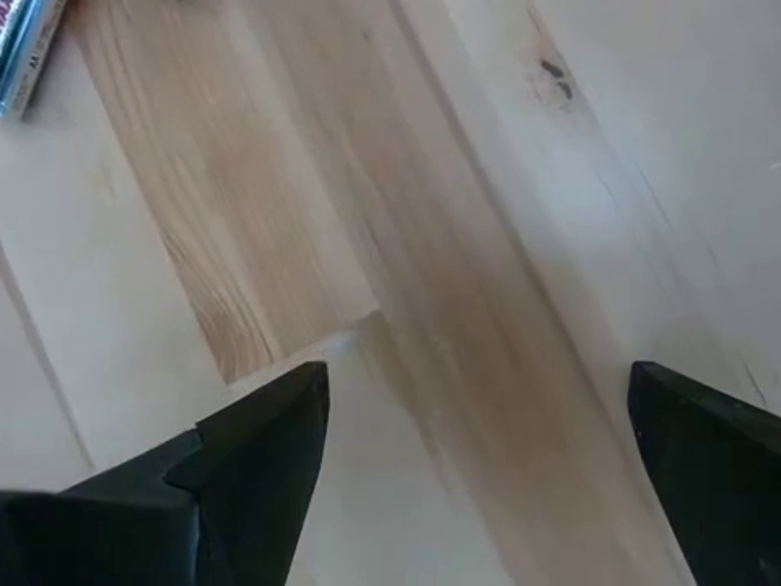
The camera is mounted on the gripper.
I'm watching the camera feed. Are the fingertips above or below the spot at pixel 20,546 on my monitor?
above
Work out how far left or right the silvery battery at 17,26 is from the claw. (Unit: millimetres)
left by 111 mm
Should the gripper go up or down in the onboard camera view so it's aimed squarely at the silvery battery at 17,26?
up
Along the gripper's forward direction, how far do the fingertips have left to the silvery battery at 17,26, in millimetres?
46 mm
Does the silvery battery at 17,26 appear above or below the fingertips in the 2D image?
above
